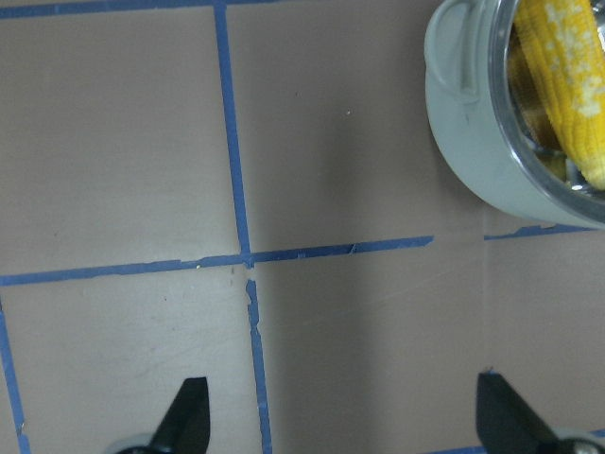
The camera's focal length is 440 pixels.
sideways and vertical correction to aim the gripper at the pot handle at (465, 90), in cm? Number only. Count right and up as positive.
Answer: (+9.4, +13.4)
With depth held fixed, what translation aligns the gripper with the corn at (558, 33), in cm? Number only. Positive means right and up.
Answer: (+17.2, +18.2)
Would a 7.5 centimetres advance of the TCP along its approach vector fall short of the corn at (558, 33)? Answer yes or no.
Answer: Yes.
